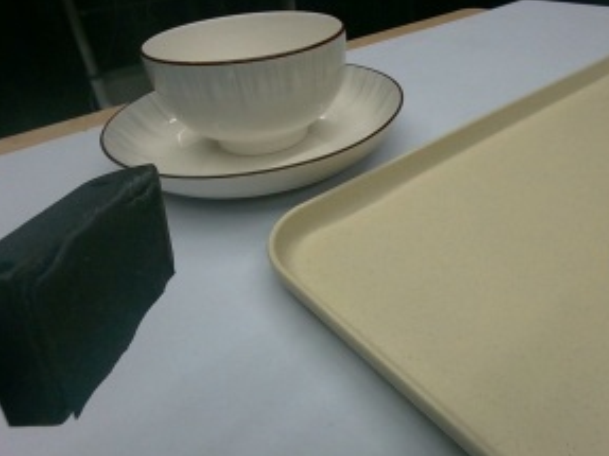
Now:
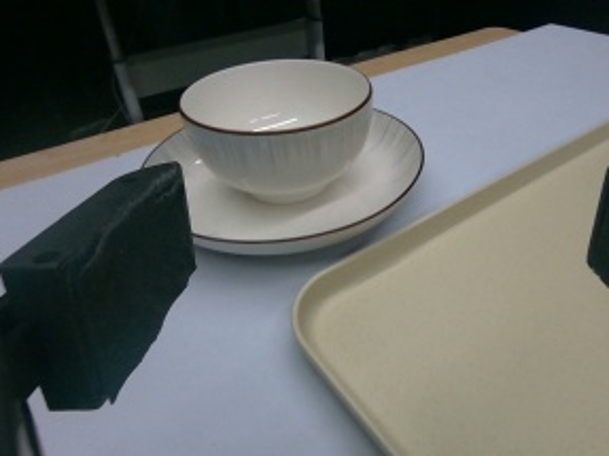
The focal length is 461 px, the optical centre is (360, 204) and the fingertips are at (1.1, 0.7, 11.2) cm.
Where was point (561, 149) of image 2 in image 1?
[545, 90]
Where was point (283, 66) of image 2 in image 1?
[253, 18]
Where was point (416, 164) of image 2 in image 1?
[396, 102]
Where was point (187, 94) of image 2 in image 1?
[154, 41]
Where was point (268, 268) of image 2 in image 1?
[243, 212]
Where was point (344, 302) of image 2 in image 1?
[326, 237]
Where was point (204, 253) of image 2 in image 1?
[177, 201]
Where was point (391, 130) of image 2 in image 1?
[368, 82]
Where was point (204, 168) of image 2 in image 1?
[176, 124]
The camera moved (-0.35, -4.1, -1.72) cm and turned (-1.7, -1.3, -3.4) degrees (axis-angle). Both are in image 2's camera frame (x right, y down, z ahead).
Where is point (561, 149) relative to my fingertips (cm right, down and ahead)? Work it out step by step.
Same point in image 1: (545, 90)
Lens distortion: small
Corrected for the turn = (545, 90) rotated by (1.7, 1.3, 3.4) degrees = (566, 86)
Shift in y = 86 - 149 = -63 px
Pixels from centre = 86 - 204 = -118 px
Depth = (focal length · move down - pixels from centre · move ahead) / shift = (461 · (-4.1) - (-118) · (-1.72)) / (-63) = (-1890.1 - 202.96) / (-63) = -2093.06 / (-63) = 33.2 cm
Right of the camera = (x - centre x) · depth / focal length = (561 - 360) · 33.2 / 461 = 14.5 cm
Down from the camera = (y - centre y) · depth / focal length = (149 - 204) · 33.2 / 461 = -4.0 cm
From the fingertips = (right, down, depth) - fingertips = (14.5, -4.0, 33.2) - (1.1, 0.7, 11.2) = (13.4, -4.7, 22.0) cm
Between the fingers? no
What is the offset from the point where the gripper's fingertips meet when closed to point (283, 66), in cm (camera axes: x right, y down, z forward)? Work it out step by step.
Same point in image 1: (253, 18)
Lens distortion: small
Corrected for the turn = (253, 18) rotated by (1.7, 1.3, 3.4) degrees = (274, -3)
Shift in y = -3 - 66 = -69 px
Pixels from centre = -3 - 204 = -207 px
Depth = (focal length · move down - pixels from centre · move ahead) / shift = (461 · (-4.1) - (-207) · (-1.72)) / (-69) = (-1890.1 - 356.04) / (-69) = -2246.14 / (-69) = 32.6 cm
Right of the camera = (x - centre x) · depth / focal length = (283 - 360) · 32.6 / 461 = -5.4 cm
Down from the camera = (y - centre y) · depth / focal length = (66 - 204) · 32.6 / 461 = -9.8 cm
From the fingertips = (right, down, depth) - fingertips = (-5.4, -9.8, 32.6) - (1.1, 0.7, 11.2) = (-6.5, -10.5, 21.4) cm
Between the fingers? no
